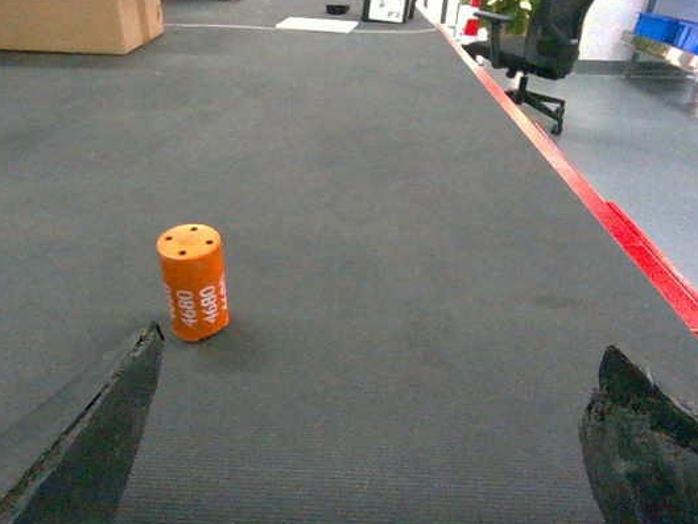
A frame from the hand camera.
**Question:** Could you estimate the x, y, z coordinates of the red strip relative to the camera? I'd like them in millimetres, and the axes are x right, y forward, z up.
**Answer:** (339, 548, -23)

